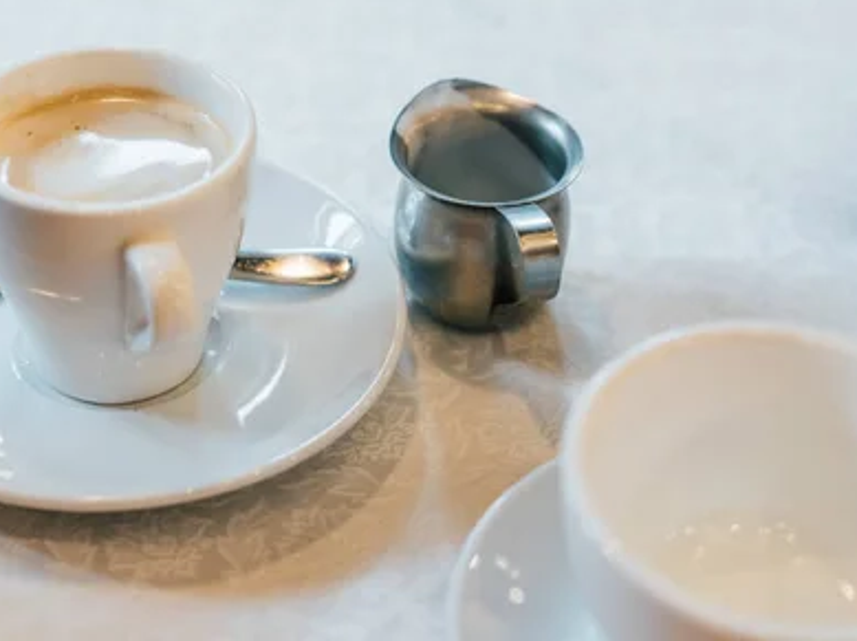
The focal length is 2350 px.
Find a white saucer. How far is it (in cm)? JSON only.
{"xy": [142, 446], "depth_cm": 56.7}
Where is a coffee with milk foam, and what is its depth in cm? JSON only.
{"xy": [104, 146], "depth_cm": 58.7}
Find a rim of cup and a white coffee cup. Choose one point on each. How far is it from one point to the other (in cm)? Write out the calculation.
Rim of cup: at (104, 205), depth ≈ 54.4 cm
White coffee cup: at (111, 254), depth ≈ 54.8 cm
Offset in the image plane ≈ 1.1 cm
Depth offset = 54.8 - 54.4 = 0.4 cm
Total distance = √(offset in the image plane² + depth offset²) = √(1.1² + 0.4²) = 1.2 cm
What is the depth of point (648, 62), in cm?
75.2
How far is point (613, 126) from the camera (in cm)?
71.7
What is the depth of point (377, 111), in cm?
72.8
